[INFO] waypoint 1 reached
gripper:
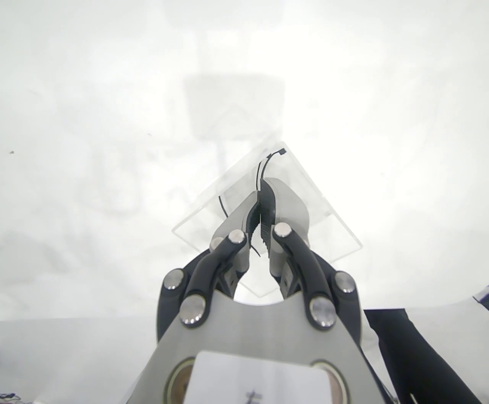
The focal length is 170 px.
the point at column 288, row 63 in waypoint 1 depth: 10.8 centimeters.
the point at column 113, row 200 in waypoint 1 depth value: 15.8 centimeters.
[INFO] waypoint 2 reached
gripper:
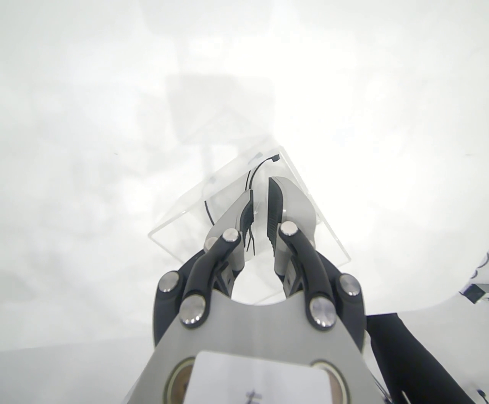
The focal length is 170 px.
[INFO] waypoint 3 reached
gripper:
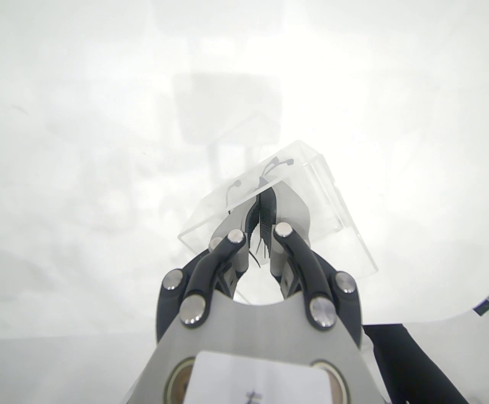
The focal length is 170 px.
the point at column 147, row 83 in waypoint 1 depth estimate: 11.5 centimeters.
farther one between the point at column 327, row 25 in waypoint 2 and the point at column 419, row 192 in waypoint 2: The point at column 419, row 192 in waypoint 2.
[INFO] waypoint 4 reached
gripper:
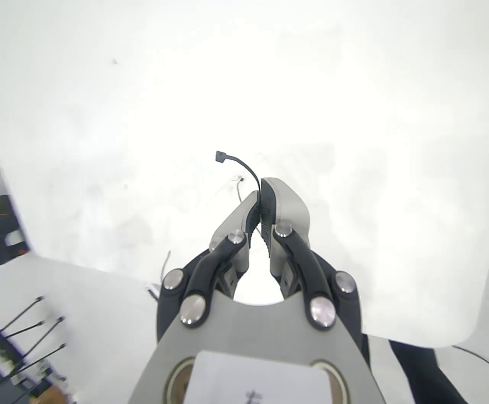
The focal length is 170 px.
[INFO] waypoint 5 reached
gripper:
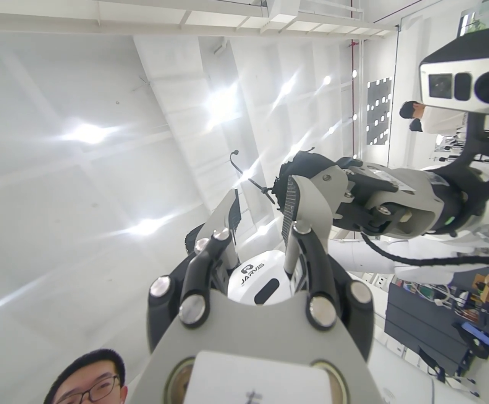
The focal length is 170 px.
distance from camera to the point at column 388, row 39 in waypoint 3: 9.4 centimeters.
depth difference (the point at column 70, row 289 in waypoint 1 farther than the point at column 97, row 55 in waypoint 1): 10.9 centimeters.
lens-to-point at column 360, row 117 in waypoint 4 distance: 18.3 centimeters.
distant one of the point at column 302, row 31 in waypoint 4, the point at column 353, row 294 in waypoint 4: The point at column 302, row 31 in waypoint 4.
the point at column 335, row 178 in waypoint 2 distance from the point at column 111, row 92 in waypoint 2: 16.8 centimeters.
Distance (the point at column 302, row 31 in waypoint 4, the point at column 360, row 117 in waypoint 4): 11.0 centimeters.
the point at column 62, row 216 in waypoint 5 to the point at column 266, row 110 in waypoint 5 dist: 340.9 centimeters.
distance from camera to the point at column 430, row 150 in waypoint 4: 17.1 centimeters.
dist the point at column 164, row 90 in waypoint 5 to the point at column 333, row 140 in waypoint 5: 486.2 centimeters.
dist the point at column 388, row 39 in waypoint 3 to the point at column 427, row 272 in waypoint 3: 21.5 centimeters.
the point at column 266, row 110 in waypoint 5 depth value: 346.8 centimeters.
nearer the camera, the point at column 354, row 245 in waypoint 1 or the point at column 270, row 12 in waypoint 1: The point at column 270, row 12 in waypoint 1.
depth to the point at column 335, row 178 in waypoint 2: 14.0 centimeters.
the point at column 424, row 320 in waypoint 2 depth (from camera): 136.5 centimeters.
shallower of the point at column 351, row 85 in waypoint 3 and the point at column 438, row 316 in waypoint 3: The point at column 351, row 85 in waypoint 3.
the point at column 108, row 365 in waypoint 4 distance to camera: 201.7 centimeters.
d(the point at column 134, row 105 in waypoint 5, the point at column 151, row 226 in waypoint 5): 167.6 centimeters.
